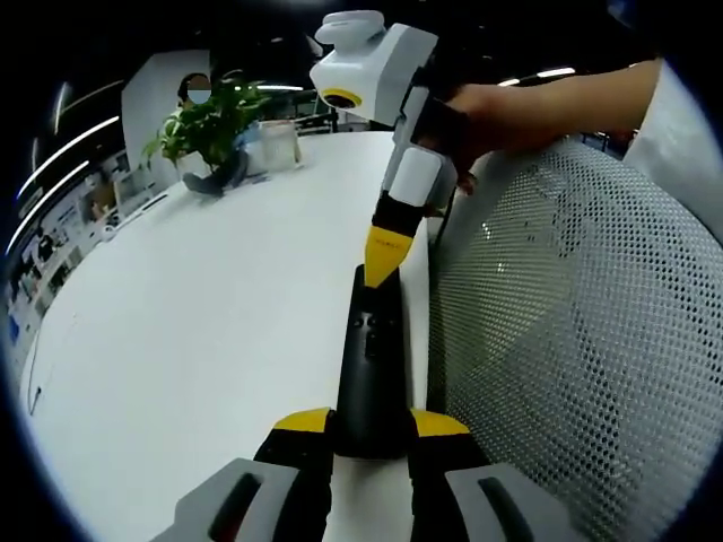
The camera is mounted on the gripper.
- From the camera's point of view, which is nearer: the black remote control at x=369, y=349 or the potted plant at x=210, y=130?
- the black remote control
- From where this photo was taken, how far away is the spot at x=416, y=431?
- 8.1 cm
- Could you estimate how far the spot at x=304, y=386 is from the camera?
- 14.0 cm
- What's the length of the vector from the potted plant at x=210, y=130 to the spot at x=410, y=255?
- 58.9 cm
